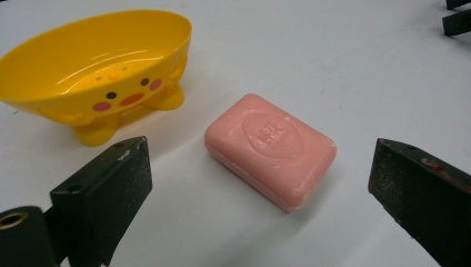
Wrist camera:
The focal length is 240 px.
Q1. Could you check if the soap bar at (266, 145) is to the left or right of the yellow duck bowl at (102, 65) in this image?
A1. right

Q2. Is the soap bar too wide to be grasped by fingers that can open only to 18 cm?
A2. Nope

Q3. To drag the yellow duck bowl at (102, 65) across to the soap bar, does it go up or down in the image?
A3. down

